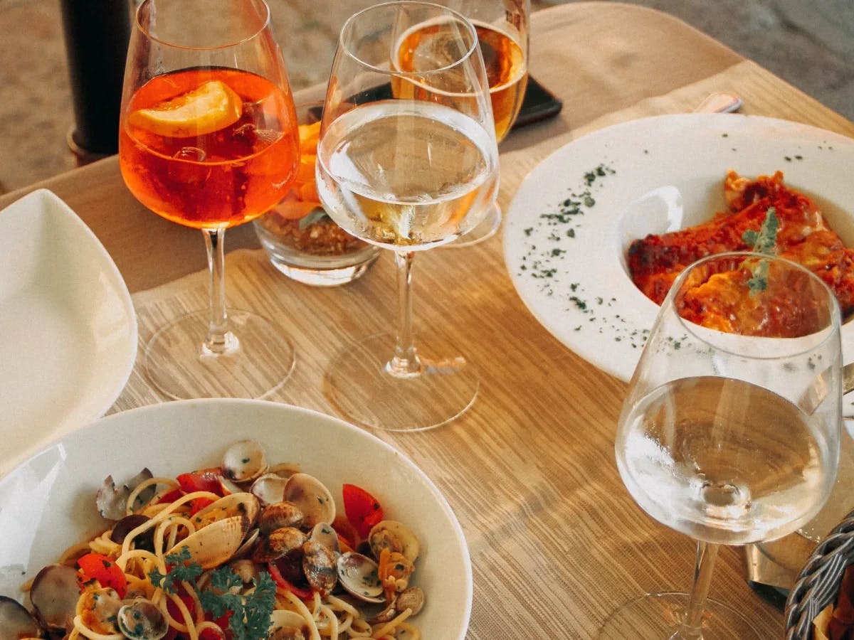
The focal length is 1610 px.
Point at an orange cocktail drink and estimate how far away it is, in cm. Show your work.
Position in the image: (208, 145)
Opposite edges: (119, 146), (297, 144)
Apparent size = √((297 - 119)² + (146 - 144)²) = 178 px
True size ≈ 8.5 cm
Distance from the camera = focal length × true size / apparent size = 1610 × 8.5 / 178 = 76.9 cm
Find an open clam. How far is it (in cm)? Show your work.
Position in the image: (214, 542)
Opposite edges: (166, 554), (248, 526)
Apparent size = √((248 - 166)² + (554 - 526)²) = 87 px
True size ≈ 3.6 cm
Distance from the camera = focal length × true size / apparent size = 1610 × 3.6 / 87 = 66.6 cm
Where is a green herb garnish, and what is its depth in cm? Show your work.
Position in the image: (761, 247)
Opposite edges: (755, 293), (769, 206)
Apparent size = √((769 - 755)² + (293 - 206)²) = 88 px
True size ≈ 4.5 cm
Distance from the camera = focal length × true size / apparent size = 1610 × 4.5 / 88 = 82.3 cm
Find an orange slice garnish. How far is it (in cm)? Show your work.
Position in the image: (192, 112)
Opposite edges: (131, 124), (243, 101)
Apparent size = √((243 - 131)² + (124 - 101)²) = 114 px
True size ≈ 5.4 cm
Distance from the camera = focal length × true size / apparent size = 1610 × 5.4 / 114 = 76.3 cm
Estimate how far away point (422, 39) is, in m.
0.860
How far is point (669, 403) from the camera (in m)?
0.638
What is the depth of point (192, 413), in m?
0.721
